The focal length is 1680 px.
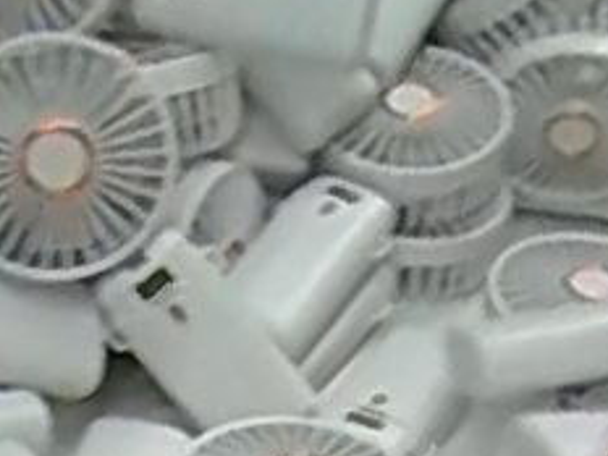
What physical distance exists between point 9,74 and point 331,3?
126 millimetres

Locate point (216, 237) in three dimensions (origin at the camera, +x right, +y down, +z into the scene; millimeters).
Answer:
(-35, 4, 664)

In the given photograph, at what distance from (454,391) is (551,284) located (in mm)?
82

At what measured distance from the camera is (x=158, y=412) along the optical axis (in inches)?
24.87

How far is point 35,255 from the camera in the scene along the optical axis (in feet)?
1.968

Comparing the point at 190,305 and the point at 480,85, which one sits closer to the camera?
the point at 190,305

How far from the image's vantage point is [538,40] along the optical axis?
0.752m

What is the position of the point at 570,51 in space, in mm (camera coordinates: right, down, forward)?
(118, -78, 755)

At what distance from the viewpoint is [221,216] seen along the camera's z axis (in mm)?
675

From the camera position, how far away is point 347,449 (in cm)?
60.2

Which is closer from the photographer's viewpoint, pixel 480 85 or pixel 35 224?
pixel 35 224

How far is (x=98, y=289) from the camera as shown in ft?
2.027

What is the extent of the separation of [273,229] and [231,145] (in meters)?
0.039

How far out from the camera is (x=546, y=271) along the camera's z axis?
2.313ft

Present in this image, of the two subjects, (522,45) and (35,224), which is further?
(522,45)

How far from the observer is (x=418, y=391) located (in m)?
0.660

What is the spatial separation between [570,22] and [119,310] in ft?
0.838

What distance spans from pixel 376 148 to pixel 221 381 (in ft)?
0.431

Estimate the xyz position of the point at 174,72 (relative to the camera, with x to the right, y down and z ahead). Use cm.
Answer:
(-5.0, -6.0, 65.3)

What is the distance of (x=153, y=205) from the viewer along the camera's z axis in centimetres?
61.0

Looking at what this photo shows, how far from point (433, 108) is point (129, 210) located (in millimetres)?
168
